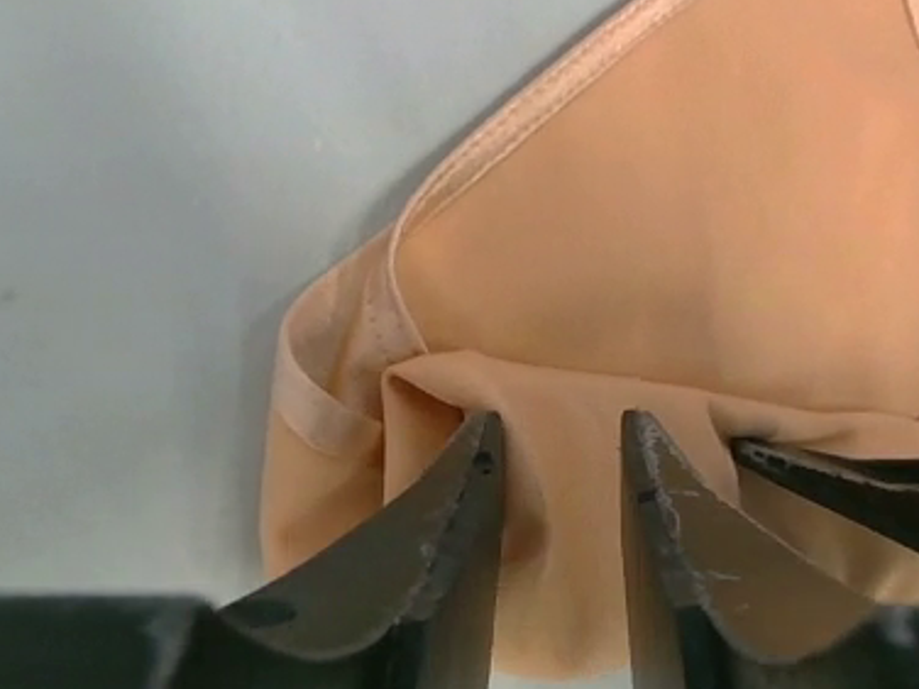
Question: Which way is the peach-orange napkin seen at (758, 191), left or right of the gripper jaws?
Answer: Right

Question: Ignoring left-right and up-down, how far ahead of the fingers along the gripper's axis is the peach-orange napkin?
Answer: Roughly 78mm

